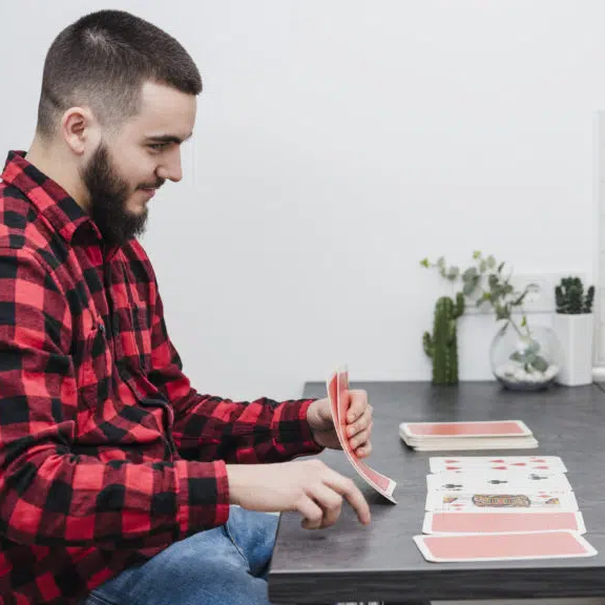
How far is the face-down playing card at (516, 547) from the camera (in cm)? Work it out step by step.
Endpoints: (418, 549), (590, 544)
Physical span ~ 22.9 cm
Span in pixels = sqrt((590 - 418)**2 + (549 - 544)**2) = 172 px
Focal length ~ 1100 px
Depth = focal length * physical span / span in pixels = 1100 * 22.9 / 172 = 146.5 cm
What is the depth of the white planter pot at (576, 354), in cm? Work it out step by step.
Endpoints: (573, 314), (573, 386)
Physical span ~ 18.9 cm
Span in pixels = 386 - 314 = 72 px
Depth = focal length * physical span / span in pixels = 1100 * 18.9 / 72 = 288.8 cm
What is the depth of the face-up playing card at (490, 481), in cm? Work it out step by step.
Endpoints: (426, 481), (569, 481)
Physical span ~ 23.8 cm
Span in pixels = 569 - 426 = 143 px
Depth = focal length * physical span / span in pixels = 1100 * 23.8 / 143 = 183.1 cm
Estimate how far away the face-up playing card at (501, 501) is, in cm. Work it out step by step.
Endpoints: (426, 501), (576, 501)
Physical span ~ 23.1 cm
Span in pixels = 576 - 426 = 150 px
Depth = focal length * physical span / span in pixels = 1100 * 23.1 / 150 = 169.4 cm
